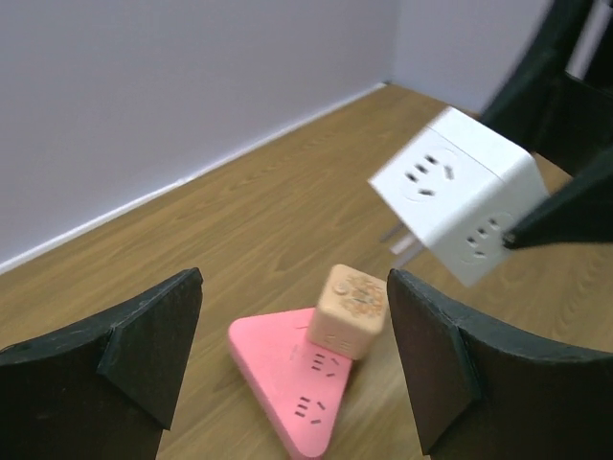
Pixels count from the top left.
Operator: what is distance of the spot at pixel (11, 229) to the camera
I need it in centimeters.
Robot: 45.9
Operator: From where this photo was taken, how far away is the spot at pixel (520, 198), in centimeters?
Robot: 16.8
Operator: Tell me the distance between the spot at pixel (367, 281) and the spot at pixel (487, 426). I need it in centimeters.
Robot: 25.9
